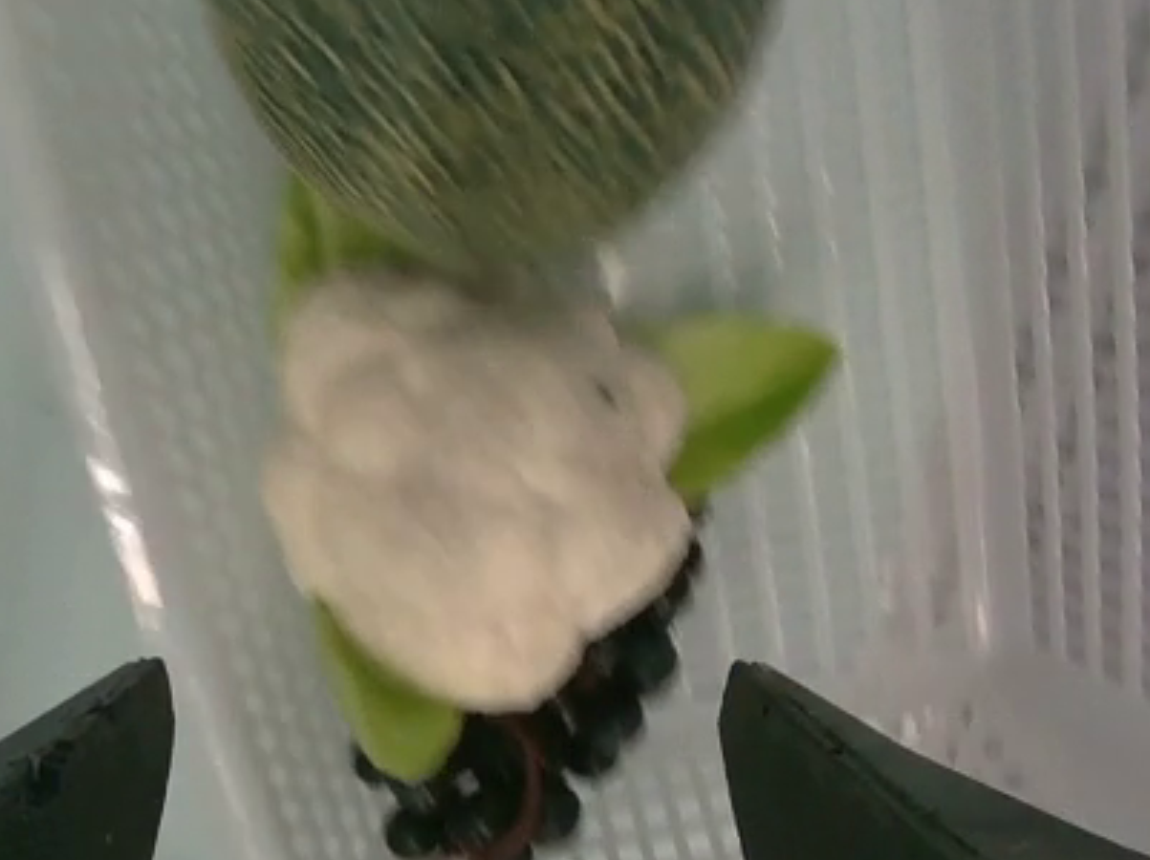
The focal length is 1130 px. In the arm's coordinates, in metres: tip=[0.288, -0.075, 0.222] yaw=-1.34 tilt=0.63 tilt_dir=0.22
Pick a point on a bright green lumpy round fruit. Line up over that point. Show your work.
Bright green lumpy round fruit: pixel (488, 44)
Where the gripper would land: (449, 491)
Error right in the image ≈ 0.009 m
Error up in the image ≈ 0.089 m
Image right, in the arm's axes = (cos(yaw), sin(yaw)) = (cos(-1.34), sin(-1.34)) = (0.229, -0.973)
Image up, in the arm's axes = (-sin(yaw), cos(yaw)) = (0.973, 0.229)
Move = error right × image right + error up × image up = 0.009 × (0.229, -0.973) + 0.089 × (0.973, 0.229) = (0.089, 0.012) m
New position = tip + move = (0.288, -0.075) + (0.089, 0.012) = (0.377, -0.063) m
Length of the move = √(0.089² + 0.012²) = 0.090 m
Already lined up (within 0.02 m)? 0.090 ≥ 0.02, so no
